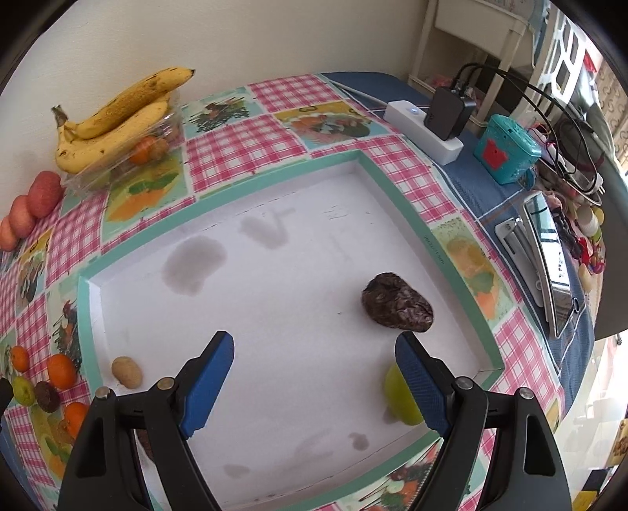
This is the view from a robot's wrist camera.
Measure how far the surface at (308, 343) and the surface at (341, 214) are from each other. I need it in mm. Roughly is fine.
112 millimeters

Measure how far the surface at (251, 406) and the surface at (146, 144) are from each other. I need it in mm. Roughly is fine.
279 millimeters

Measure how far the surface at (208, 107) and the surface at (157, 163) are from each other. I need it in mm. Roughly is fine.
140 millimeters

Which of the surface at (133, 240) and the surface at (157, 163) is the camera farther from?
The surface at (157, 163)

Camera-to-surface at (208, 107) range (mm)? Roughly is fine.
291 millimeters

